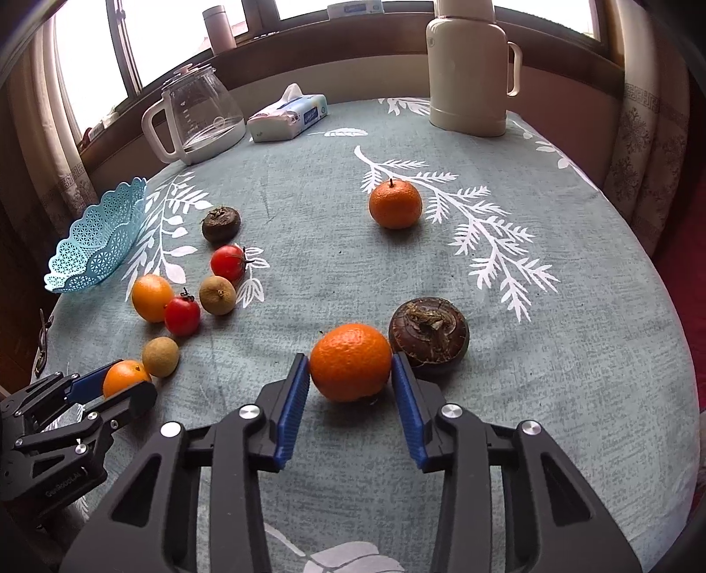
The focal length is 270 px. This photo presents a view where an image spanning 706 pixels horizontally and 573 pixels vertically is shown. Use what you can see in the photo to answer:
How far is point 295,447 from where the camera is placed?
0.112m

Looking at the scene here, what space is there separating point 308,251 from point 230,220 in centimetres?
9.1

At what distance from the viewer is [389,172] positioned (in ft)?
0.839

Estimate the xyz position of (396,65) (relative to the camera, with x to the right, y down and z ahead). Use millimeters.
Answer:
(105, -517, 456)

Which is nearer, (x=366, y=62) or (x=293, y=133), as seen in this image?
(x=293, y=133)

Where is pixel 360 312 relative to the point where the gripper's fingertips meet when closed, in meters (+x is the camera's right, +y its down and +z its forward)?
(0.005, -0.023, 0.032)

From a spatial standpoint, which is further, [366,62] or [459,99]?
[366,62]

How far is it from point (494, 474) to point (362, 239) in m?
0.175

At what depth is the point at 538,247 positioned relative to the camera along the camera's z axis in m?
0.168

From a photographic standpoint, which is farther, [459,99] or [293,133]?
[293,133]

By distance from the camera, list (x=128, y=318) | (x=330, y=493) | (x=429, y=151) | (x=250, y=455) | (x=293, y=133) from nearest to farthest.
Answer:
(x=250, y=455)
(x=330, y=493)
(x=128, y=318)
(x=429, y=151)
(x=293, y=133)

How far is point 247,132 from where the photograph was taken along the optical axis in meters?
0.486

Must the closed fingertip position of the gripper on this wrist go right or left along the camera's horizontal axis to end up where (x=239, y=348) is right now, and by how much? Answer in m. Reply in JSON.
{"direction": "left", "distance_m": 0.071}

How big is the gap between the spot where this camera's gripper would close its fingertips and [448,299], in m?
0.071

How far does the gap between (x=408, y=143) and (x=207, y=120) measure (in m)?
0.396

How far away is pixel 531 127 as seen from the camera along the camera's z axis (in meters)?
0.345

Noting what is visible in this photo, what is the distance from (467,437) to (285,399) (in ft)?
0.195

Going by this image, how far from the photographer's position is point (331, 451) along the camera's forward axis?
110 millimetres

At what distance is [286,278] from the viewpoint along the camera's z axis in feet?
0.616

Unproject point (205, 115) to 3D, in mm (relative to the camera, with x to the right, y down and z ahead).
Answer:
(-281, -340, 390)

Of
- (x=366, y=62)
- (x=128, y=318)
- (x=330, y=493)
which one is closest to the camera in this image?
(x=330, y=493)

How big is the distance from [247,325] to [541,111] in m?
0.806

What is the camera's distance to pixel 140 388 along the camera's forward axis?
117 mm

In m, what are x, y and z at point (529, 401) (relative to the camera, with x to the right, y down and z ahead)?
(0.089, 0.056, 0.106)

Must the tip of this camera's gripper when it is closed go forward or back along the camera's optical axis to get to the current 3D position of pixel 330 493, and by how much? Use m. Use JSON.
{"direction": "back", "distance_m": 0.032}

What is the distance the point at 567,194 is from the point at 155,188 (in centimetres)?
61.6

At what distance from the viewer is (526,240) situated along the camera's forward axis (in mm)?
175
